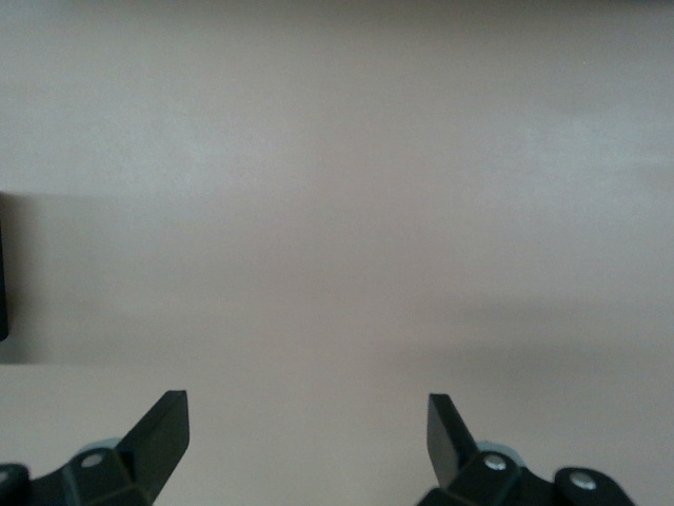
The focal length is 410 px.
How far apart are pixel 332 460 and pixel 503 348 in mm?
313

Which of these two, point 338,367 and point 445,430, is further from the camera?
point 338,367

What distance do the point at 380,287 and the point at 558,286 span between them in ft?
0.856

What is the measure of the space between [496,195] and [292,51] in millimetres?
351

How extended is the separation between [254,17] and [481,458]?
611 mm

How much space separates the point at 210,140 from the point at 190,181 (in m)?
0.065

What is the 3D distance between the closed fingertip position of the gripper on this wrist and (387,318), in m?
0.447

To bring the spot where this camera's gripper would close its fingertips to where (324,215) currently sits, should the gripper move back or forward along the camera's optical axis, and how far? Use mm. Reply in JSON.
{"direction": "forward", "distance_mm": 423}

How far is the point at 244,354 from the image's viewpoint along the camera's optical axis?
610 millimetres

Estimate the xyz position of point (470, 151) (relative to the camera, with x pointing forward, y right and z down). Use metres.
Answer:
(0.574, 0.184, -0.146)

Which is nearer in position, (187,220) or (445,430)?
(445,430)

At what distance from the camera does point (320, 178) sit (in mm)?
581

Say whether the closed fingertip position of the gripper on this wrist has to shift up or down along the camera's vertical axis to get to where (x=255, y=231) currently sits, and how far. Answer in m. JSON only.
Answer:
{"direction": "up", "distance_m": 0.093}

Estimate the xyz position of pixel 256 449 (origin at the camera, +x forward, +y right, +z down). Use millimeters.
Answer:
(627, -129, 301)

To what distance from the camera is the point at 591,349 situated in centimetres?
60.3

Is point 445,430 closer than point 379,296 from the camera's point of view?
Yes

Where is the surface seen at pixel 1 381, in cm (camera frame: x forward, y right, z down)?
(61.9, -51.8, 19.4)

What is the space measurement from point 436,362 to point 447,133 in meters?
0.333

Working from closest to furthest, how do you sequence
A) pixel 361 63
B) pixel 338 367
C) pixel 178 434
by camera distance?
pixel 178 434 < pixel 361 63 < pixel 338 367

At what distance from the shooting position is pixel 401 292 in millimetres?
597

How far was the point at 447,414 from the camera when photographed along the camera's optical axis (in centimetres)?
12.8

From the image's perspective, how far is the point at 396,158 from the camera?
1.891ft

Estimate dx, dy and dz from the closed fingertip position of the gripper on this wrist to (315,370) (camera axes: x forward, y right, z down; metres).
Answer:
(0.448, -0.026, 0.114)

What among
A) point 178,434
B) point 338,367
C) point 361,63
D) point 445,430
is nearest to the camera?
point 445,430

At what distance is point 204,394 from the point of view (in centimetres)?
61.8

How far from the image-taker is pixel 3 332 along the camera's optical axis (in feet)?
1.962

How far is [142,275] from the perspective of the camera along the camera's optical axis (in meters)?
0.599
